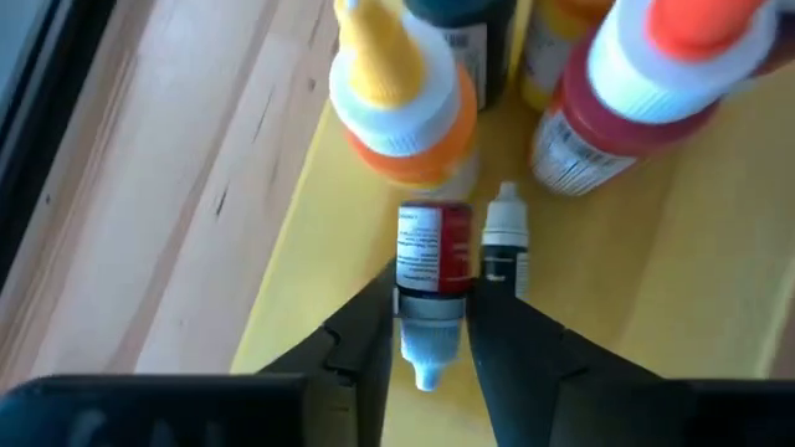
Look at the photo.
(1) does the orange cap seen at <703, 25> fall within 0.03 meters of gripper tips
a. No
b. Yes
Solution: a
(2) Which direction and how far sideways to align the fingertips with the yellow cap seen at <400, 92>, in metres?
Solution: left by 0.010 meters
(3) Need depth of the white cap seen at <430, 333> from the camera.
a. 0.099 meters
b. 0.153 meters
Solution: a
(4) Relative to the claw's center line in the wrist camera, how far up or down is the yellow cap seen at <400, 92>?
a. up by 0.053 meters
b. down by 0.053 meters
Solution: a
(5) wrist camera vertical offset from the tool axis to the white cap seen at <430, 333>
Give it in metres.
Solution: down by 0.003 meters
